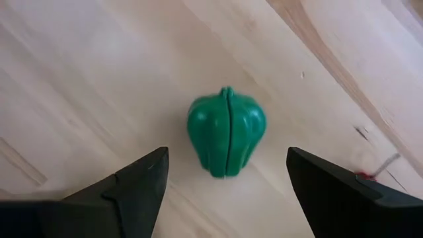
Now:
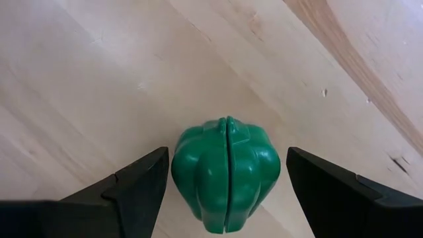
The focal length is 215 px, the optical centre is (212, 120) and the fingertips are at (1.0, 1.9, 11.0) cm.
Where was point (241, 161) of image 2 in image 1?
[239, 114]
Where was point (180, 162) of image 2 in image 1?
[193, 118]
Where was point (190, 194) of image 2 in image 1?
[200, 142]
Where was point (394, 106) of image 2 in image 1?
[355, 87]
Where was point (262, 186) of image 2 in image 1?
[253, 139]
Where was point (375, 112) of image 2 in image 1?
[341, 91]
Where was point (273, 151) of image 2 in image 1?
[261, 111]
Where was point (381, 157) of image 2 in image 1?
[347, 126]
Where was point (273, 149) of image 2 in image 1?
[261, 110]
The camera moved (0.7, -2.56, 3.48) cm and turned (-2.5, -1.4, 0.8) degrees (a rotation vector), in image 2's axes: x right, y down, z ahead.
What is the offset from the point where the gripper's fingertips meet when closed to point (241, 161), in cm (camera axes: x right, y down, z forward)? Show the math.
Same point in image 1: (239, 114)
Lens distortion: small
With the camera's turn undone = (239, 114) rotated by (2.5, 1.4, -0.8) degrees = (244, 104)
Shift in y = 104 - 161 = -57 px
Pixels from centre = 104 - 120 = -16 px
Depth = (focal length * move down - pixels from centre * move ahead) / shift = (215 * (-2.56) - (-16) * 3.48) / (-57) = (-550.4 - (-55.68)) / (-57) = -494.72 / (-57) = 8.7 cm
Right of the camera = (x - centre x) * depth / focal length = (241 - 212) * 8.7 / 215 = 1.2 cm
Down from the camera = (y - centre y) * depth / focal length = (161 - 120) * 8.7 / 215 = 1.7 cm
From the fingertips = (right, down, depth) - fingertips = (1.2, 1.7, 8.7) - (1.0, 1.9, 11.0) = (0.2, -0.2, -2.3) cm
Would the fingertips close on that exact spot? maybe
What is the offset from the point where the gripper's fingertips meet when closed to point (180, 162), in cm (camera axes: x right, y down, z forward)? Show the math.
Same point in image 1: (193, 118)
Lens distortion: small
With the camera's turn undone = (193, 118) rotated by (2.5, 1.4, -0.8) degrees = (198, 109)
Shift in y = 109 - 162 = -53 px
Pixels from centre = 109 - 120 = -11 px
Depth = (focal length * move down - pixels from centre * move ahead) / shift = (215 * (-2.56) - (-11) * 3.48) / (-53) = (-550.4 - (-38.28)) / (-53) = -512.12 / (-53) = 9.7 cm
Right of the camera = (x - centre x) * depth / focal length = (180 - 212) * 9.7 / 215 = -1.4 cm
Down from the camera = (y - centre y) * depth / focal length = (162 - 120) * 9.7 / 215 = 1.9 cm
From the fingertips = (right, down, depth) - fingertips = (-1.4, 1.9, 9.7) - (1.0, 1.9, 11.0) = (-2.4, 0.0, -1.3) cm
Would the fingertips close on that exact spot? maybe
